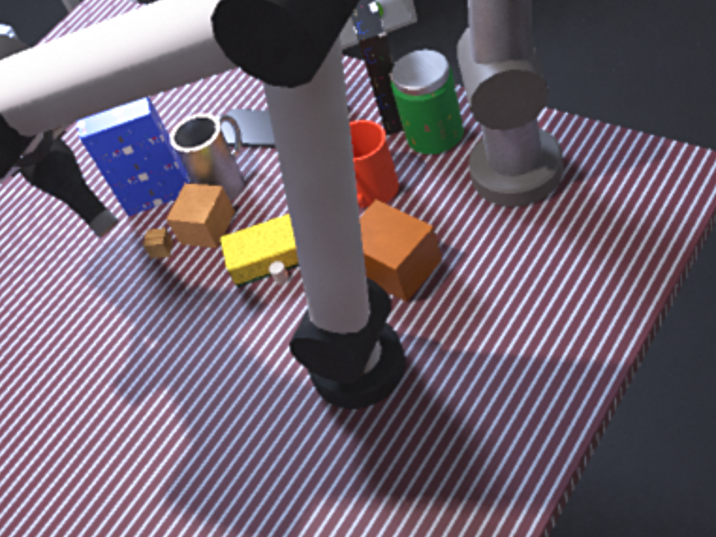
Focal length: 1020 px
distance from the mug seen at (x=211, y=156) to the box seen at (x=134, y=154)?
0.4 ft
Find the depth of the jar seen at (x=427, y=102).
4.5 ft
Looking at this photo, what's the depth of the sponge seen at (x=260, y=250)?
4.5 ft
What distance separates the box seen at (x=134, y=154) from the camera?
4.7 ft
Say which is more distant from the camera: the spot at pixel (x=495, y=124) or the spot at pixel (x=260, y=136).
the spot at pixel (x=260, y=136)
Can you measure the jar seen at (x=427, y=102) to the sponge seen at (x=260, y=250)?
1.0 ft
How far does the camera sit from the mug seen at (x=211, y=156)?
4.7 ft
